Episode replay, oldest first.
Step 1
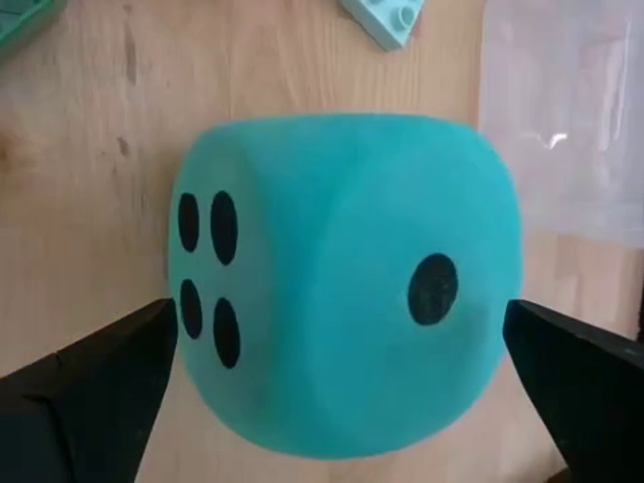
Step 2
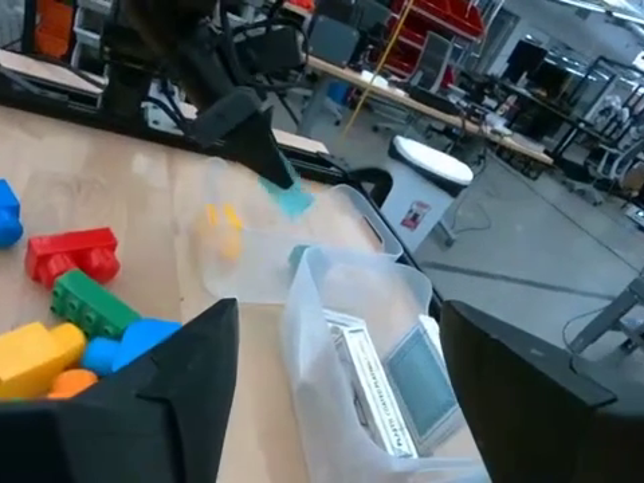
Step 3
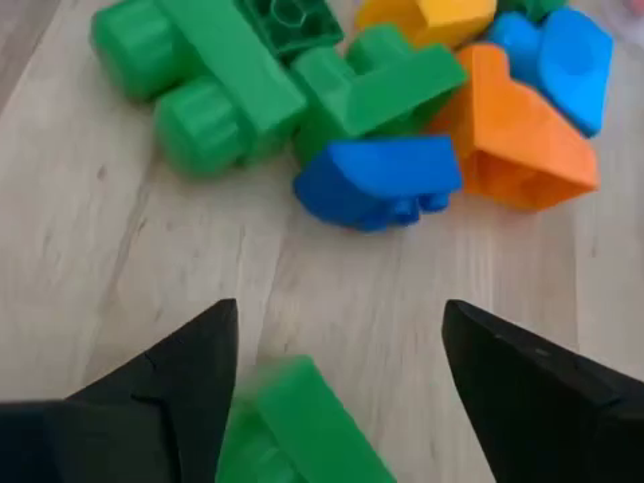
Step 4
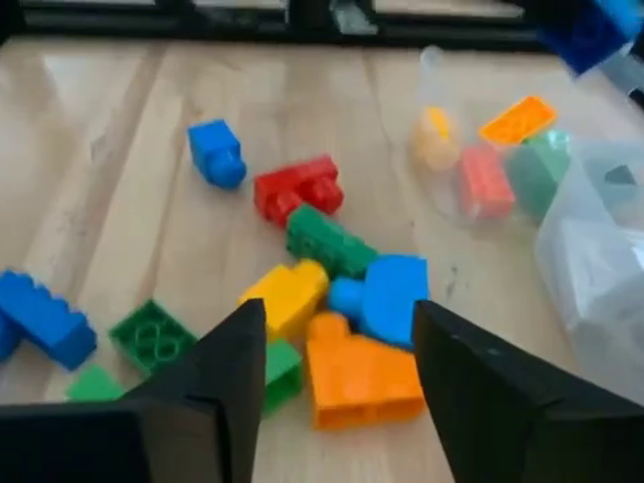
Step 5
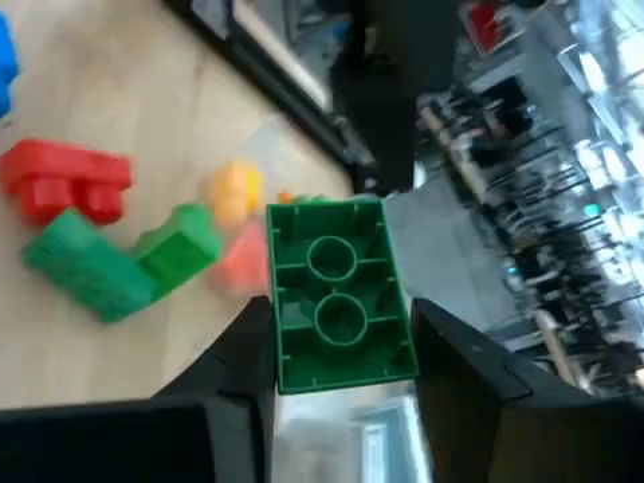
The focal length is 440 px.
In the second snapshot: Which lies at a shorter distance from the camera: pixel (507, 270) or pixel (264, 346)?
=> Pixel (264, 346)
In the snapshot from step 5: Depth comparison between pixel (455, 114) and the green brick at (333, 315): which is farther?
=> Pixel (455, 114)
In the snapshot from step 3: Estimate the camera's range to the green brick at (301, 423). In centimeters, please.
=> 11.4 centimetres
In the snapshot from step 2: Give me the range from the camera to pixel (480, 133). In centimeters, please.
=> 256.2 centimetres
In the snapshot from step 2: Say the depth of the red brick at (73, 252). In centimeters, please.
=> 33.2 centimetres
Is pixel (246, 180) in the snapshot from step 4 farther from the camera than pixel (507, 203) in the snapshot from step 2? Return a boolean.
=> False
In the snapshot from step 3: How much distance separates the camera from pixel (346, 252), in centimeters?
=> 16.1 centimetres
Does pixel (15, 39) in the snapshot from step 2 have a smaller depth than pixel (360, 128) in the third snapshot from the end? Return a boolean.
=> False
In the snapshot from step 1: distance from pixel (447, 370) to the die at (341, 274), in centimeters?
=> 4.3 centimetres
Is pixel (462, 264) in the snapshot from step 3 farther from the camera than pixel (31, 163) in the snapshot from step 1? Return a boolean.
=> True
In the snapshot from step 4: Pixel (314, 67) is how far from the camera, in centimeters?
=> 49.7 centimetres
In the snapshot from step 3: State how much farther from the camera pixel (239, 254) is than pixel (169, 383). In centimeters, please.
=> 8.1 centimetres
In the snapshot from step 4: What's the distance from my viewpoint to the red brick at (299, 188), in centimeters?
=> 32.2 centimetres
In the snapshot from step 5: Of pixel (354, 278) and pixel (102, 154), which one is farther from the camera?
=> Pixel (102, 154)
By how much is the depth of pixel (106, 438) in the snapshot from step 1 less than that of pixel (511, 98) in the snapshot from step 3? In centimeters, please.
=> 10.2 centimetres
